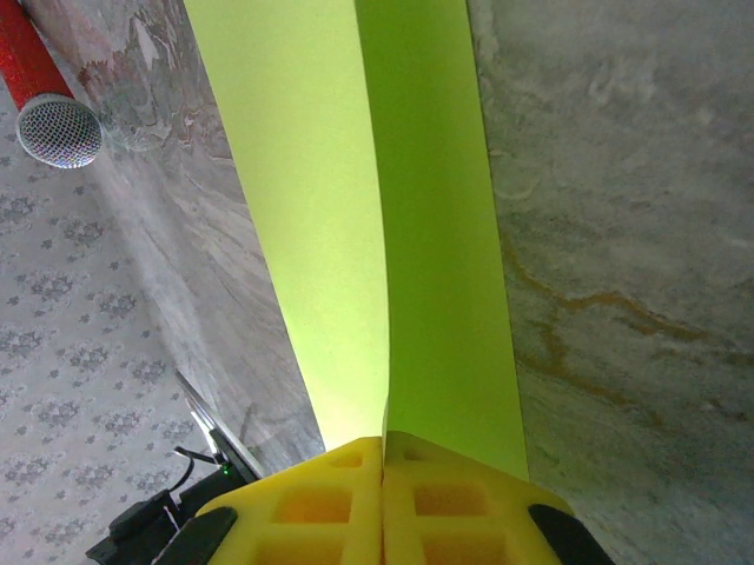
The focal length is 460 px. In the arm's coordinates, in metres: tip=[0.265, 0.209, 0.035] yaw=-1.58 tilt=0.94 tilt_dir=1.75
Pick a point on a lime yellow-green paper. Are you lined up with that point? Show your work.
Lime yellow-green paper: pixel (349, 100)
Where the gripper would land if lowered vertically: (420, 432)
Error right in the image ≈ -0.031 m
Error up in the image ≈ 0.062 m
Image right, in the arm's axes = (cos(yaw), sin(yaw)) = (cos(-1.58), sin(-1.58)) = (-0.009, -1.000)
Image up, in the arm's axes = (-sin(yaw), cos(yaw)) = (1.000, -0.009)
Move = error right × image right + error up × image up = -0.031 × (-0.009, -1.000) + 0.062 × (1.000, -0.009) = (0.062, 0.030) m
New position = tip + move = (0.265, 0.209) + (0.062, 0.030) = (0.327, 0.239) m
Length of the move = √(0.062² + 0.030²) = 0.069 m
Lined up (within 0.02 m)? 0.069 ≥ 0.02, so no
